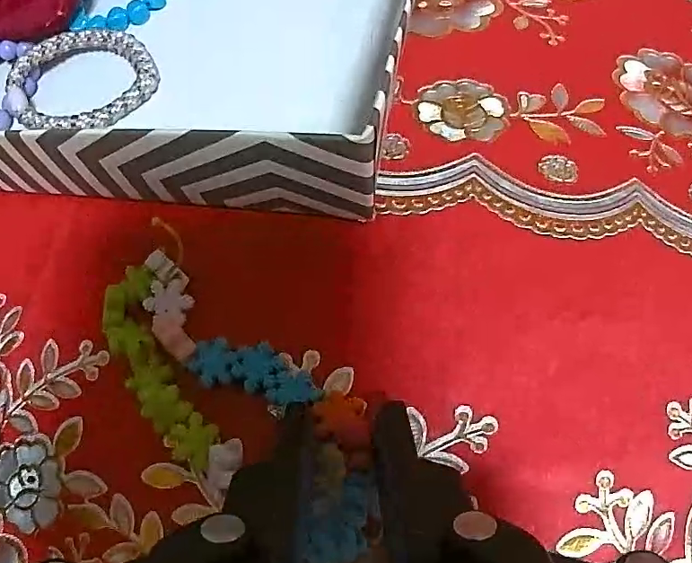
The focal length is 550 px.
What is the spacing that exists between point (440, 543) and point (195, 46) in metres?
0.183

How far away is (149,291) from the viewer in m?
0.147

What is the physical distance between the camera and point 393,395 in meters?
0.132

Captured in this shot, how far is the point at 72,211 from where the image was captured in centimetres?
16.3

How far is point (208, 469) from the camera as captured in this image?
0.126m

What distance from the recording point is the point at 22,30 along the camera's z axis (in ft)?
0.604

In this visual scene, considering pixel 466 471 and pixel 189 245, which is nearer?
pixel 466 471

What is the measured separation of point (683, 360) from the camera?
0.423 ft

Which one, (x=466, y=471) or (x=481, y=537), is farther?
(x=466, y=471)

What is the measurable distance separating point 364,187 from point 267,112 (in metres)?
0.056

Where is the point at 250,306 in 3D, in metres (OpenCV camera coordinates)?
(-0.025, 0.007, 0.145)

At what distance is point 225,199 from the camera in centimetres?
15.1

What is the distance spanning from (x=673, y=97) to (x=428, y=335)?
130mm

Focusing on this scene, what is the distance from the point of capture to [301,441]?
0.106 metres

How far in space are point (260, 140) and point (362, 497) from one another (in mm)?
85

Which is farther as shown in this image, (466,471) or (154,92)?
(154,92)

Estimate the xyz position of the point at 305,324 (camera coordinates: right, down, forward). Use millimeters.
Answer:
(-10, 11, 142)

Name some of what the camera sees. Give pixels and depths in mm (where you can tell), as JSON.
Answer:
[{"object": "colorful bead chain", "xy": [158, 362]}, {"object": "striped tray", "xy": [113, 173], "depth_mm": 144}]
